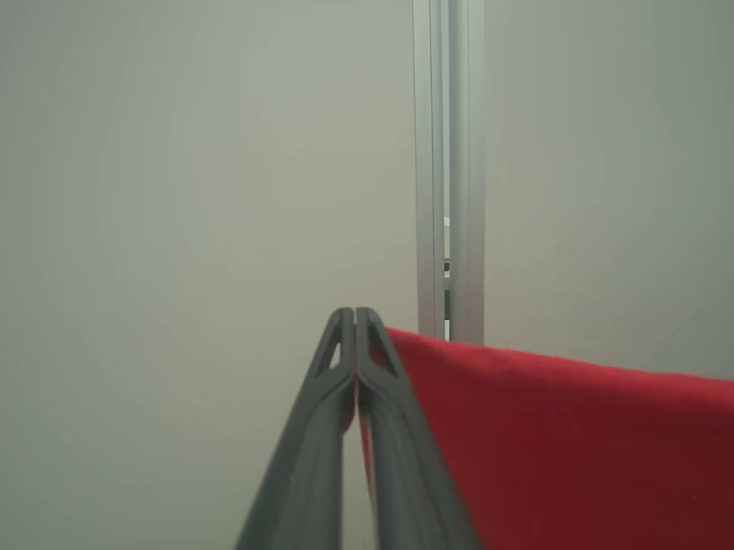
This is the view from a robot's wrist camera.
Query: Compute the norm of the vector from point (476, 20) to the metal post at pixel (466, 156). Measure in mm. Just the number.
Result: 135
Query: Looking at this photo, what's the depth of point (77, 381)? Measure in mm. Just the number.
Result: 353
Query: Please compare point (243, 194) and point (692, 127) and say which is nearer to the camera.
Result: point (243, 194)
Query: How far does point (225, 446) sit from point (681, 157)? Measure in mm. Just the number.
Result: 600
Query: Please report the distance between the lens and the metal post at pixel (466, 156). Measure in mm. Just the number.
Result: 403
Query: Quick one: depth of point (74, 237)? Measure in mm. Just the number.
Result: 349
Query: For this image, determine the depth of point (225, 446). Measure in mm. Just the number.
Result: 375
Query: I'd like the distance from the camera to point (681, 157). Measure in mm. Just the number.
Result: 430
